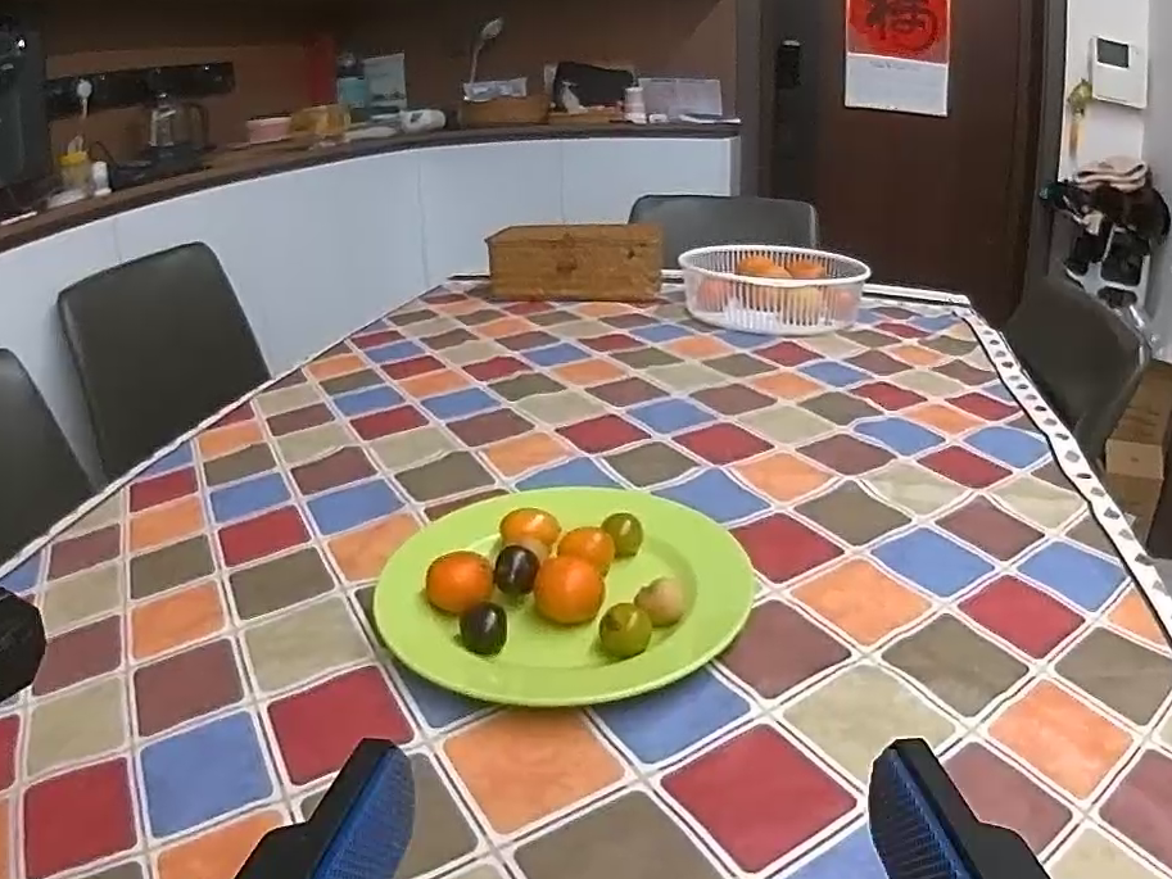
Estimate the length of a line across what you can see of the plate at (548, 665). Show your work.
True size ≈ 21.7 cm
Opposite edges: (374, 597), (752, 597)
Apparent size = 752 - 374 = 378 px
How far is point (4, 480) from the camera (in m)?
0.759
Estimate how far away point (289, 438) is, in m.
0.704
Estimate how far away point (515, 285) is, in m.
1.130
